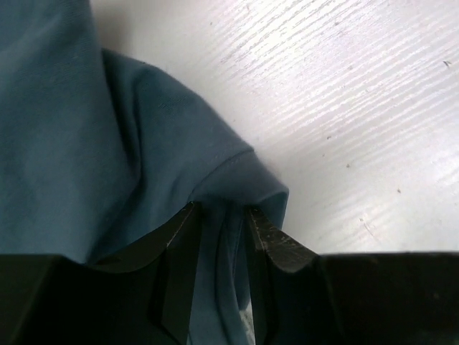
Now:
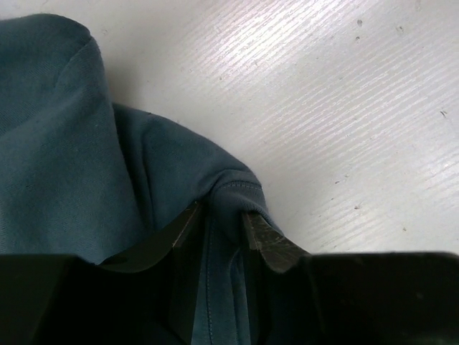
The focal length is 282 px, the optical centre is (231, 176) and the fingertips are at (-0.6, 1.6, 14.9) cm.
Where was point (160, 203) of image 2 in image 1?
[149, 157]
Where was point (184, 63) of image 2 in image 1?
[175, 7]
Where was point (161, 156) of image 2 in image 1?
[153, 108]
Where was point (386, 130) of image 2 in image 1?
[384, 81]
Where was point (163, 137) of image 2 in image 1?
[156, 89]
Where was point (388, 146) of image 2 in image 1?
[385, 99]
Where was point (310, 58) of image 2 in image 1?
[305, 1]
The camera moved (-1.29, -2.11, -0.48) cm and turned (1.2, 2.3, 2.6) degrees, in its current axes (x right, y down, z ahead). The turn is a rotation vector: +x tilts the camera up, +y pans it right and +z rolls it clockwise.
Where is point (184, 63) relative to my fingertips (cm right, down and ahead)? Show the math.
Match in image 1: (175, 7)
Lens distortion: small
Corrected for the turn = (175, 7) rotated by (-1.2, -2.3, -2.6) degrees = (156, 16)
Disparity in y = 16 - 63 = -47 px
Pixels from centre = 16 - 176 = -160 px
Depth = (focal length × move down - pixels from centre × move ahead) / disparity = (282 × (-2.11) - (-160) × (-0.48)) / (-47) = (-595.02 - 76.8) / (-47) = -671.82 / (-47) = 14.3 cm
Right of the camera = (x - centre x) × depth / focal length = (184 - 231) × 14.3 / 282 = -2.4 cm
Down from the camera = (y - centre y) × depth / focal length = (63 - 176) × 14.3 / 282 = -5.7 cm
Offset = (right, down, depth) - fingertips = (-2.4, -5.7, 14.3) - (-0.6, 1.6, 14.9) = (-1.8, -7.3, -0.6) cm
Between the fingers? no
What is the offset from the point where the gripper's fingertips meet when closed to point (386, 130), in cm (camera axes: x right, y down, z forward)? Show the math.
Match in image 1: (384, 81)
Lens distortion: small
Corrected for the turn = (384, 81) rotated by (-1.2, -2.3, -2.6) degrees = (364, 83)
Disparity in y = 83 - 130 = -47 px
Pixels from centre = 83 - 176 = -93 px
Depth = (focal length × move down - pixels from centre × move ahead) / disparity = (282 × (-2.11) - (-93) × (-0.48)) / (-47) = (-595.02 - 44.64) / (-47) = -639.66 / (-47) = 13.6 cm
Right of the camera = (x - centre x) × depth / focal length = (386 - 231) × 13.6 / 282 = 7.5 cm
Down from the camera = (y - centre y) × depth / focal length = (130 - 176) × 13.6 / 282 = -2.2 cm
Offset = (right, down, depth) - fingertips = (7.5, -2.2, 13.6) - (-0.6, 1.6, 14.9) = (8.1, -3.8, -1.3) cm
Between the fingers? no
